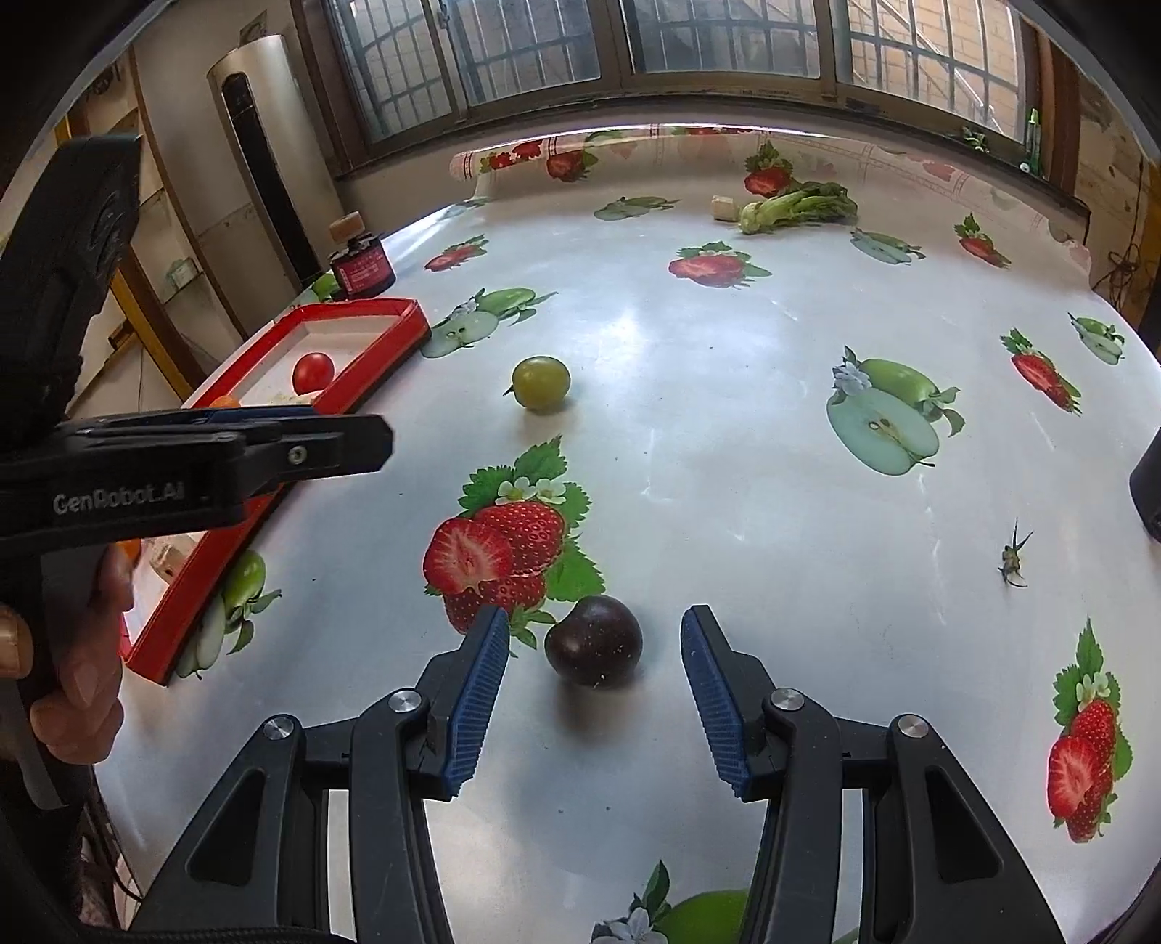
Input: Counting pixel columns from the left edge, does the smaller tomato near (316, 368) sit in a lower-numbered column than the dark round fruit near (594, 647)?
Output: Yes
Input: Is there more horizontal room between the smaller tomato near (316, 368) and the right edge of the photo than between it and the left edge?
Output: Yes
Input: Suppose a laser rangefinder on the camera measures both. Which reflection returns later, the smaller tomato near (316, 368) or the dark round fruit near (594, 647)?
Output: The smaller tomato
